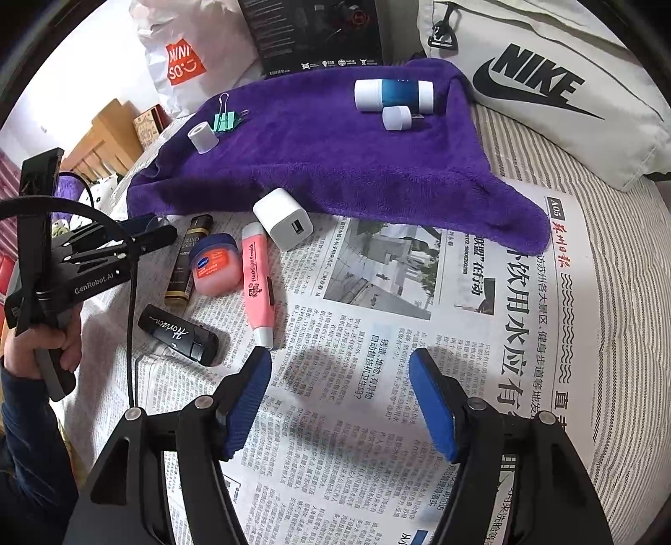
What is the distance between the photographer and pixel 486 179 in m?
0.112

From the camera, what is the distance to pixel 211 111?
268 mm

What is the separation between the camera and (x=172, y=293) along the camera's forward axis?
0.515 ft

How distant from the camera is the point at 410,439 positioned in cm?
10.2

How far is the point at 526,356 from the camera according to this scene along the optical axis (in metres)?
0.107

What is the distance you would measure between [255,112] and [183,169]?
0.118 metres

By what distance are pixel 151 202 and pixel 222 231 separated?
0.115 m

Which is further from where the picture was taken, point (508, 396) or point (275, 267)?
point (275, 267)

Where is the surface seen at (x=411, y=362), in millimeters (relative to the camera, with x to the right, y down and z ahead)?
(31, 34, 109)

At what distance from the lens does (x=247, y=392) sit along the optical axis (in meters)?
0.081

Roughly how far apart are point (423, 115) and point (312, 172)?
150 millimetres

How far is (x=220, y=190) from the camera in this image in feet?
0.560

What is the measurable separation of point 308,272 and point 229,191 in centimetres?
8.9

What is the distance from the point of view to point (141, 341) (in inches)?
5.99

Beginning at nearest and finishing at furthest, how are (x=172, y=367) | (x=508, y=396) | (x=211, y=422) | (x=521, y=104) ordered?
1. (x=211, y=422)
2. (x=508, y=396)
3. (x=172, y=367)
4. (x=521, y=104)

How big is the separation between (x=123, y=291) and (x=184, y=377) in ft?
0.429

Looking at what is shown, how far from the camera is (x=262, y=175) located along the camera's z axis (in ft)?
0.499

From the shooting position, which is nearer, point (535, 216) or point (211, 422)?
point (211, 422)

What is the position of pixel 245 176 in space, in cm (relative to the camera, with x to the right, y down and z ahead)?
(-6.5, -7.4, 15.5)

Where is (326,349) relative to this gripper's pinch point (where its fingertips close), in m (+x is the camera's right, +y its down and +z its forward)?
(-0.009, -0.003, 0.003)

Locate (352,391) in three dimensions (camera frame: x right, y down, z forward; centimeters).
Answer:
(0.6, 5.2, 11.8)

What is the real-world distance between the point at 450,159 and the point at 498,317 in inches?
4.57

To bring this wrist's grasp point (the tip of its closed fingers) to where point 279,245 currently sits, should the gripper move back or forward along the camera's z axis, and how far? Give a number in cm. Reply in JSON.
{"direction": "forward", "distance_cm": 2.7}

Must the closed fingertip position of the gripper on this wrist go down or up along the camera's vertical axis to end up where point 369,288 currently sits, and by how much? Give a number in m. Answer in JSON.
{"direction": "up", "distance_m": 0.035}

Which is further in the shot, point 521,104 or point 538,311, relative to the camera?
point 521,104

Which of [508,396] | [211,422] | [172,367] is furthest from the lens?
[172,367]

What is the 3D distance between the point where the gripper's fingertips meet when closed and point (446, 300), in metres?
0.063
